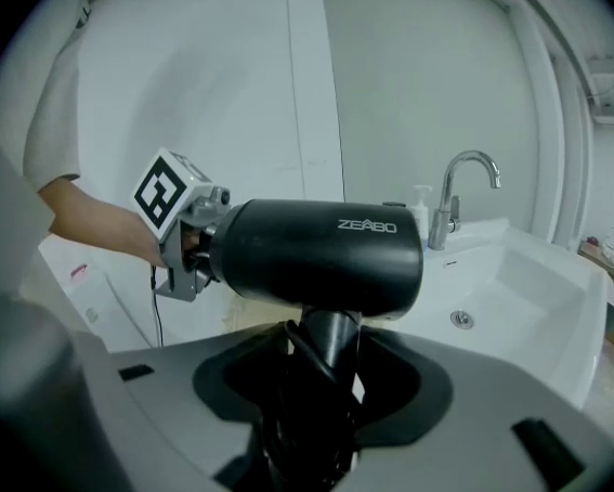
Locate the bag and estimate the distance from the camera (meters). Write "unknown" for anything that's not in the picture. unknown
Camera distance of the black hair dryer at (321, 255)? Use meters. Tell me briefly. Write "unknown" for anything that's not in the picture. The depth of the black hair dryer at (321, 255) is 0.080m.
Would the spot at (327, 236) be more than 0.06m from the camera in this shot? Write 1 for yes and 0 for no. 1
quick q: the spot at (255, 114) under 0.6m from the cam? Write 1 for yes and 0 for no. 1
